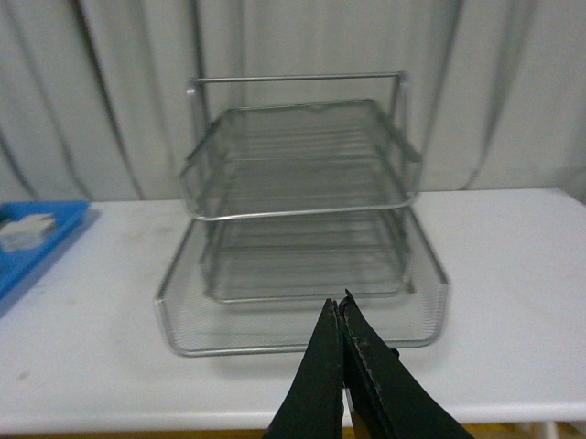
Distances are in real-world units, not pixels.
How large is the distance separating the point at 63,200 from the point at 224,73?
0.447m

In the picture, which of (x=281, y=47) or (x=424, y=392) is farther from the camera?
(x=281, y=47)

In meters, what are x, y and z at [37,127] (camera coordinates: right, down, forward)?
(-0.472, -0.179, 0.667)

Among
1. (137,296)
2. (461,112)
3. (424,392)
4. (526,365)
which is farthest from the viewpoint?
(461,112)

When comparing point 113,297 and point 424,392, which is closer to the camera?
point 424,392

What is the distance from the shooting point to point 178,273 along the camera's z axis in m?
0.383

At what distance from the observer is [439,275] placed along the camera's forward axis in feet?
1.044

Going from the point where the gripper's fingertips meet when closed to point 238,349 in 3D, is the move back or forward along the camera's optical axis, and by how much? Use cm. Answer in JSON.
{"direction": "forward", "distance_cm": 21.8}

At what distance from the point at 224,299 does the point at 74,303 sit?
0.216 metres

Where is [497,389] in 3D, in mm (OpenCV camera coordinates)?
(210, 170, 372)

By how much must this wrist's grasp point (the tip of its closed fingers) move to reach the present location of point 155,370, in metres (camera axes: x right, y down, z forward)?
(-0.163, 0.143, 0.307)

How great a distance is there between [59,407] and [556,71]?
2.729 ft

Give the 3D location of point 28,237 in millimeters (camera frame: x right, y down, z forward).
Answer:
(-454, 23, 620)

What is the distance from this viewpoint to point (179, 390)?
1.263 feet

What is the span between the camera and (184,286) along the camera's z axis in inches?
15.66

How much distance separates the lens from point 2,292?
52.4cm

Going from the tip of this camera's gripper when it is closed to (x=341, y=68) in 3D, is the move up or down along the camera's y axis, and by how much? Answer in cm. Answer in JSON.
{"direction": "up", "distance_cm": 28.3}

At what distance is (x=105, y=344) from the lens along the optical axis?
44.3cm

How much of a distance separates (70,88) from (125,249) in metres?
0.296

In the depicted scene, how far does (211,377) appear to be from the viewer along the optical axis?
0.398 meters

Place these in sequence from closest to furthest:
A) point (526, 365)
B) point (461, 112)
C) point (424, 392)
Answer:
point (424, 392)
point (526, 365)
point (461, 112)

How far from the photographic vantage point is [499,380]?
37.9 cm

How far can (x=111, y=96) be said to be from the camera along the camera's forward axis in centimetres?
63.0

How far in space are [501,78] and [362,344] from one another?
2.233 feet

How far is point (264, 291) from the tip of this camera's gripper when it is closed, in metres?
0.419

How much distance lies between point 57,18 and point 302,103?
0.407m

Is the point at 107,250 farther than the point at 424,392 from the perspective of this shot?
Yes
